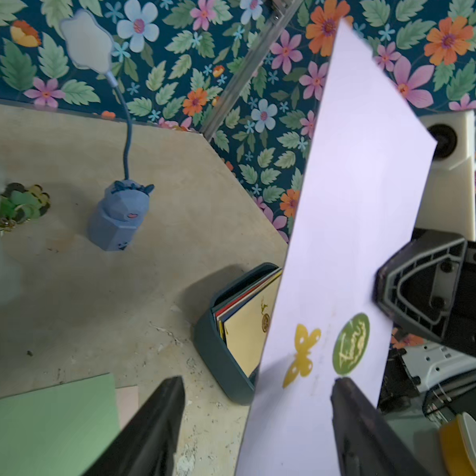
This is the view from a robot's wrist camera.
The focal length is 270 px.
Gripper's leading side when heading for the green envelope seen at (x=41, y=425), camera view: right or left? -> Left.
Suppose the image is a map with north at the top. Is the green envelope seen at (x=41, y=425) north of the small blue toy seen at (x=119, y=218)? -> No.
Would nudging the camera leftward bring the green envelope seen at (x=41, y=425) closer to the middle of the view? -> Yes.
